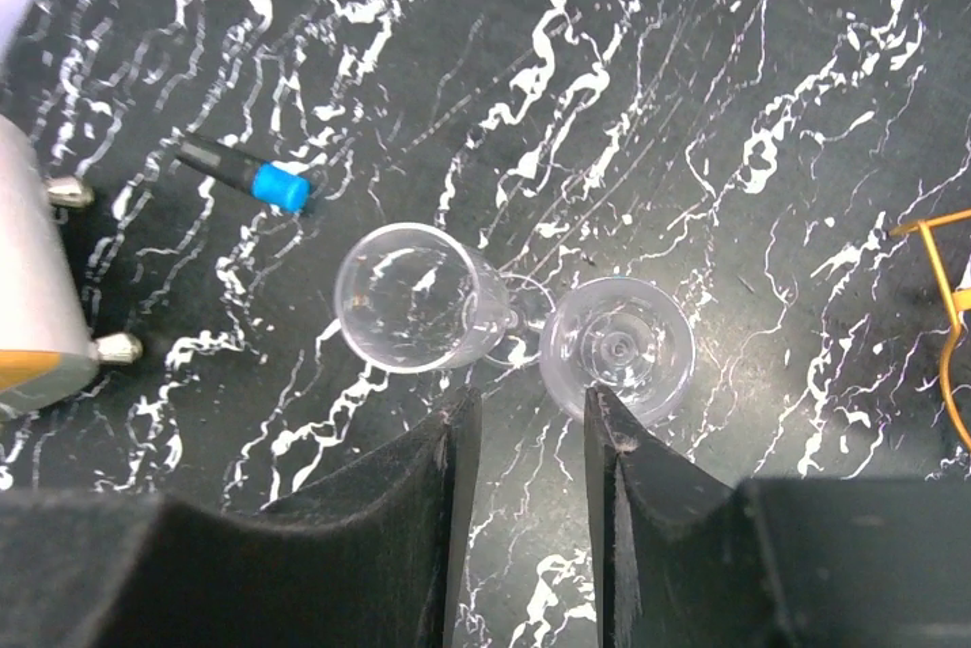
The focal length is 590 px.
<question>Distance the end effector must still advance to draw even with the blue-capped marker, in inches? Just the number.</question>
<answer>10.5</answer>
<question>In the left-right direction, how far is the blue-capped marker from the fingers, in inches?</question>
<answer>7.5 left</answer>
